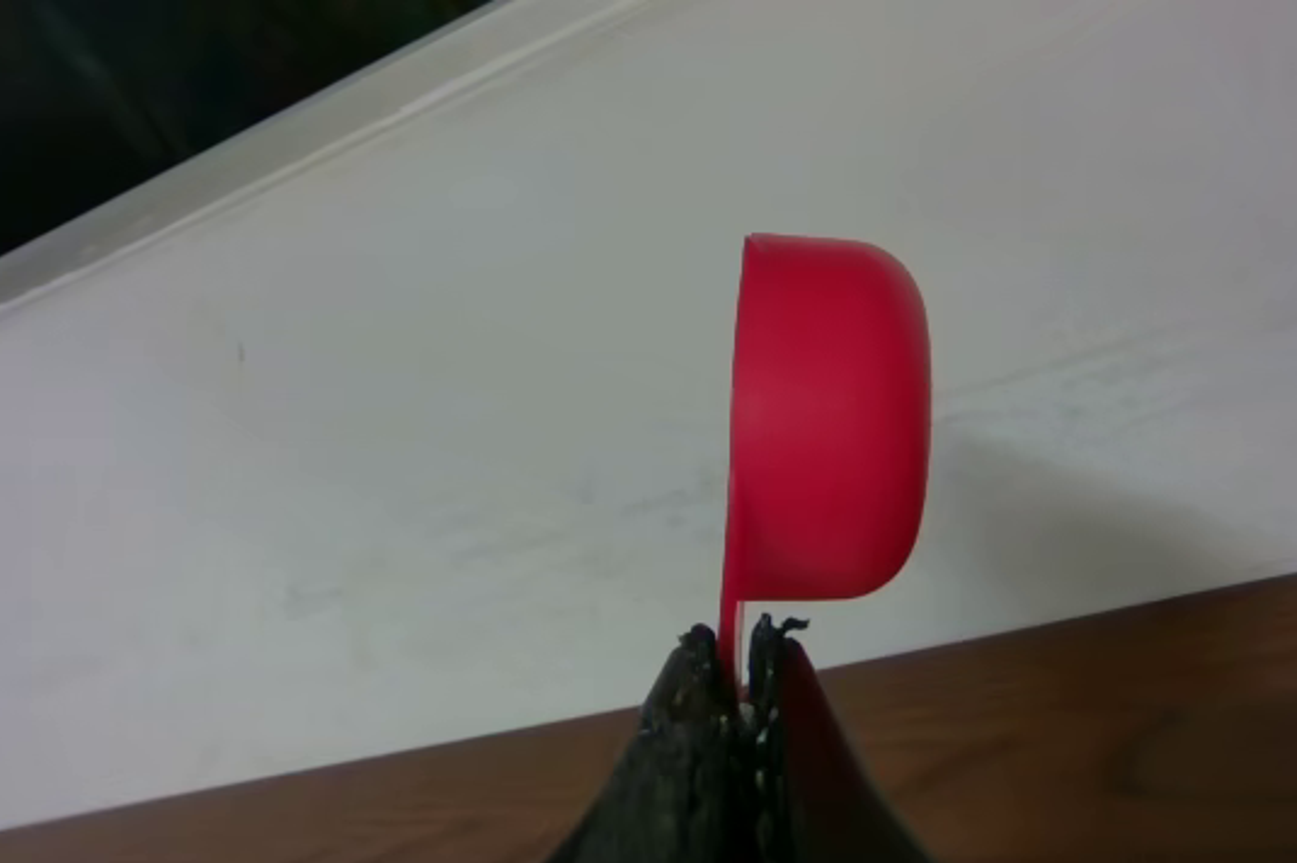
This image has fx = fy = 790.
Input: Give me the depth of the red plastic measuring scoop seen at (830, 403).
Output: 9.3 cm
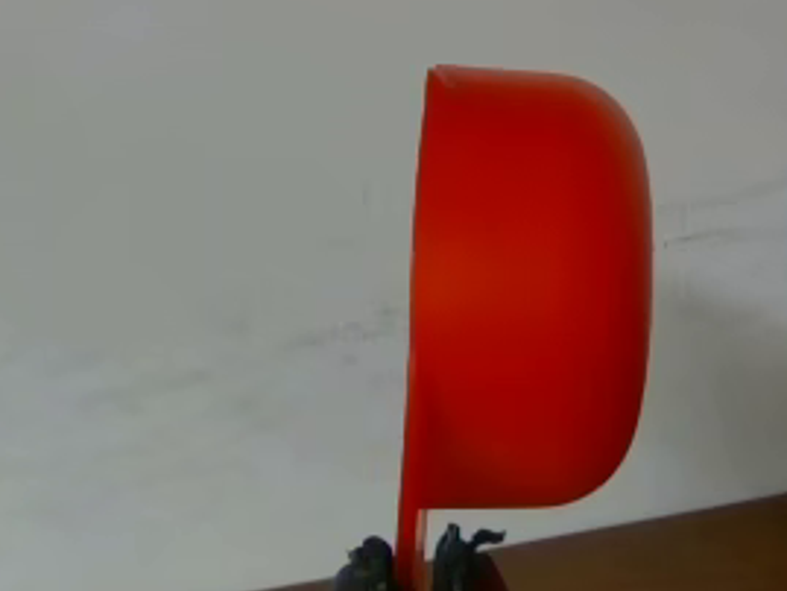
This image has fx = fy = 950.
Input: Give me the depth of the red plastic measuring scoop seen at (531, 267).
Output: 9.4 cm
